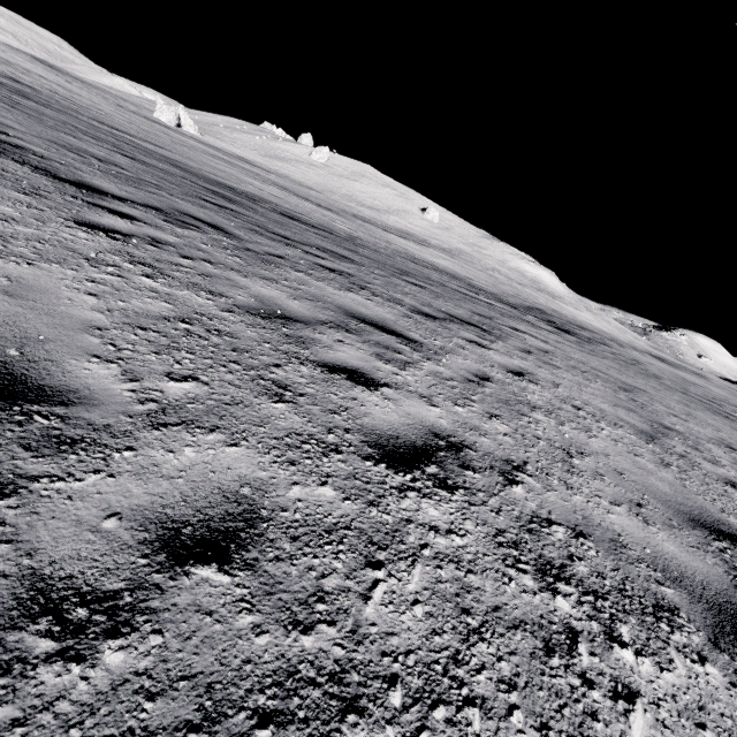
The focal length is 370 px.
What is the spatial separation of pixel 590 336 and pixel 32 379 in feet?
91.2

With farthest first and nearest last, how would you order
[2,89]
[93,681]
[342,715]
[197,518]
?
[2,89]
[197,518]
[342,715]
[93,681]

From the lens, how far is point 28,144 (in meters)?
6.43

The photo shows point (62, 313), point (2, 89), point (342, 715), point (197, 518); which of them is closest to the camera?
point (342, 715)

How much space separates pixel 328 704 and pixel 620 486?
134 inches

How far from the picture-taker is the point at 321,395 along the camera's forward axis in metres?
2.68

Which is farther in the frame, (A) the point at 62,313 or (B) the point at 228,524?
(A) the point at 62,313

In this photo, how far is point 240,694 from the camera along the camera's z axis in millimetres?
1005

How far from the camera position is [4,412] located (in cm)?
149

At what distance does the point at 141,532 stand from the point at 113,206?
17.7 feet

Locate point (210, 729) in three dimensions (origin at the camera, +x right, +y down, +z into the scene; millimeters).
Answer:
(-396, 903, 922)

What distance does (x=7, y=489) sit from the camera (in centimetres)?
123

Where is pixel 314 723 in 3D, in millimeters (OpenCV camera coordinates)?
(-147, 978, 1015)

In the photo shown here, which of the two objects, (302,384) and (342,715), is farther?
(302,384)

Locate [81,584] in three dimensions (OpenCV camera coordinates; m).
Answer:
(-0.84, 0.63, 1.08)

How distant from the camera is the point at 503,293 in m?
29.3

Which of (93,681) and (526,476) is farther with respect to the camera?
(526,476)

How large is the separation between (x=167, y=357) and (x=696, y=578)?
3.81 m

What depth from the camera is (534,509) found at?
8.10ft

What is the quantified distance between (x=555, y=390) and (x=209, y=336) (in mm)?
5261

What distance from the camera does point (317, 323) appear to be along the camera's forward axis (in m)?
4.12

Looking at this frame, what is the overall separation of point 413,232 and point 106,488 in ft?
191

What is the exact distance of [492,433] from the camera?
333 cm
